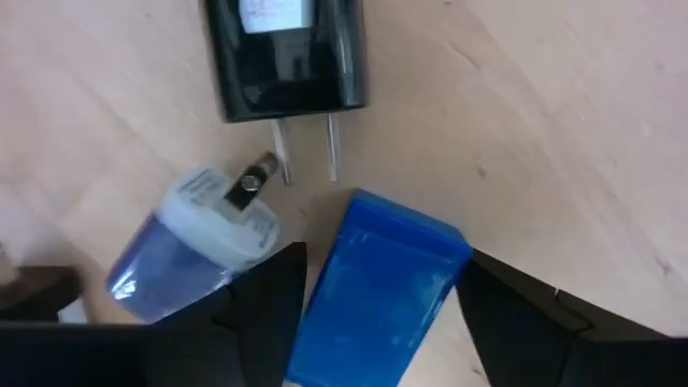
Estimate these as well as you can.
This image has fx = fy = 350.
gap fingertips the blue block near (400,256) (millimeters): 17
